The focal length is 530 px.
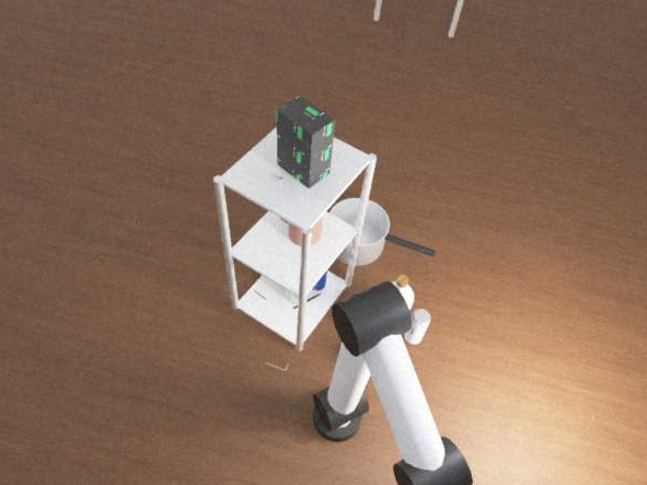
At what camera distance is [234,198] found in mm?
1905

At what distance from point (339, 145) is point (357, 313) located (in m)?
0.507

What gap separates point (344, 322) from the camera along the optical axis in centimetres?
93.8

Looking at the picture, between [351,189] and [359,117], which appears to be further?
[359,117]

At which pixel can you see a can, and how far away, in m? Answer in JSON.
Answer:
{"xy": [417, 325], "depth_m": 1.519}

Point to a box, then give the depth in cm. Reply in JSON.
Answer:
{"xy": [304, 141], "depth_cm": 109.0}

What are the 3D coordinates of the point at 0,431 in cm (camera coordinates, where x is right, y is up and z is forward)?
(-82.8, -48.6, 139.9)

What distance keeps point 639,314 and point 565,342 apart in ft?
0.986

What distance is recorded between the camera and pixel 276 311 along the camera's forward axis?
1.642 m

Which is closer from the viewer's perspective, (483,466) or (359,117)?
(483,466)

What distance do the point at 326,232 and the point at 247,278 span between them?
374mm

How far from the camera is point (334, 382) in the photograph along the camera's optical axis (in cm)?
121.4

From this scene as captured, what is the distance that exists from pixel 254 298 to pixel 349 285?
304 millimetres

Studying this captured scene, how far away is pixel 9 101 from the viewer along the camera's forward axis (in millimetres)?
2122

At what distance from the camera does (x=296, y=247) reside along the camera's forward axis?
1.439 meters

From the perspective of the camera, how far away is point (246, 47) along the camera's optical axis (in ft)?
7.989

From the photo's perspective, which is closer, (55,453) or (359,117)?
(55,453)

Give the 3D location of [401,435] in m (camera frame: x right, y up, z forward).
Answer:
(0.140, -0.347, 0.965)

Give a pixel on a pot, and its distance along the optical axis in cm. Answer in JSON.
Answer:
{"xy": [370, 232], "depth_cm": 185.0}

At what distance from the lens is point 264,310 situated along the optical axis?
1.642m
